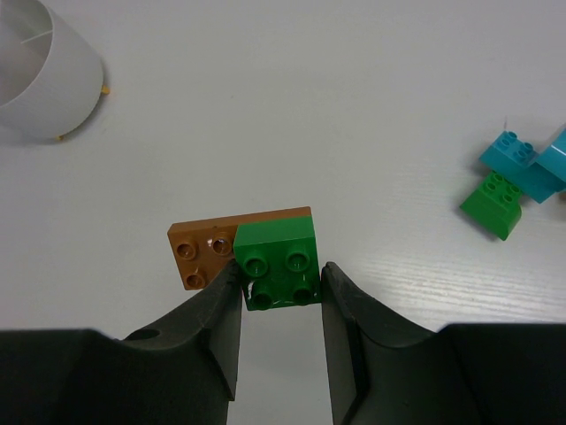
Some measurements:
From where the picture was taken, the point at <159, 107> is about forty-three centimetres away.
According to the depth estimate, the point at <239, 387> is thirty-four centimetres from the camera.
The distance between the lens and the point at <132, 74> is forty-five centimetres.
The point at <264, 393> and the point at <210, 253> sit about twenty-four centimetres from each other.
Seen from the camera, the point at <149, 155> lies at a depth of forty-two centimetres.
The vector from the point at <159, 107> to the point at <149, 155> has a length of six centimetres.
